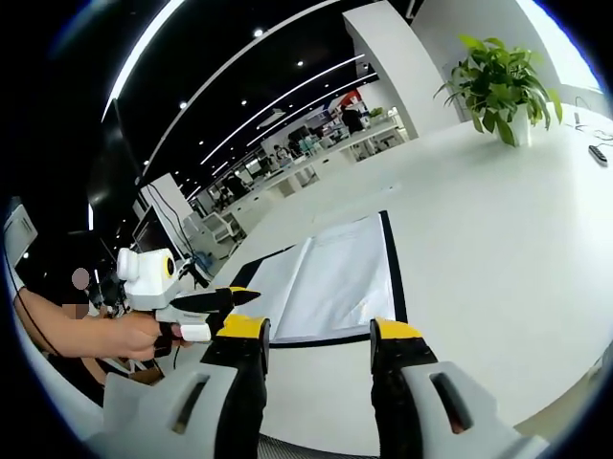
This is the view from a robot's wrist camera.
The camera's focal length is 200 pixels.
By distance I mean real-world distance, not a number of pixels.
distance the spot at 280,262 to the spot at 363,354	0.354 metres
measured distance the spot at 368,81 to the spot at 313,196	6.728 metres
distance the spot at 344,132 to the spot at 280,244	4.489 metres
